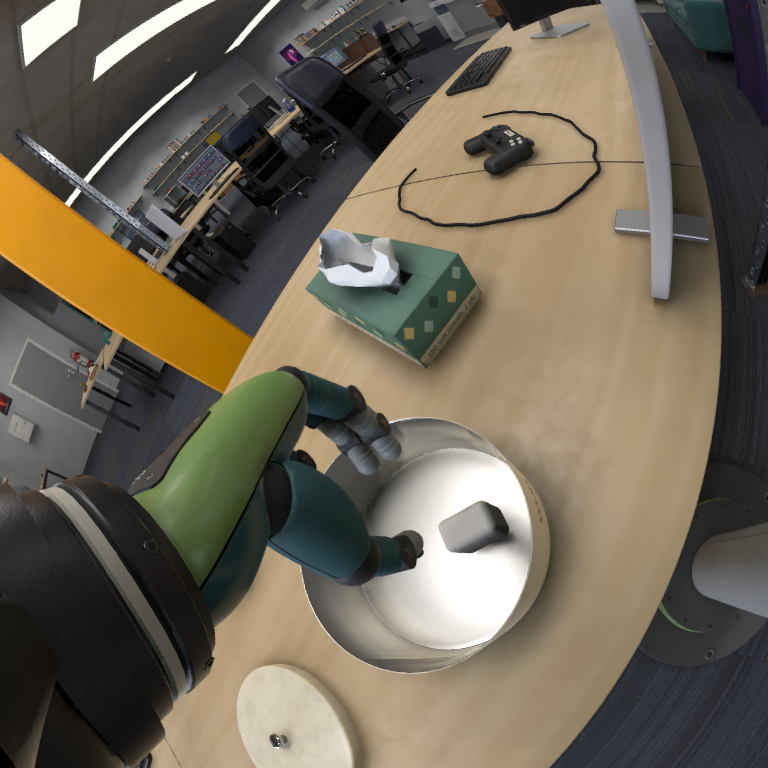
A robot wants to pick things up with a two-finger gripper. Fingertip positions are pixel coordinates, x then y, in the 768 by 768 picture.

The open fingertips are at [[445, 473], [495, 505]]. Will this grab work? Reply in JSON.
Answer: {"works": false, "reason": "finger_hits_object"}

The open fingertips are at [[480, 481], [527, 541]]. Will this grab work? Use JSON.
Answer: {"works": false, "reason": "blocked"}

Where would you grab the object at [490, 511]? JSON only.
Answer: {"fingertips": [[466, 504], [491, 556]]}

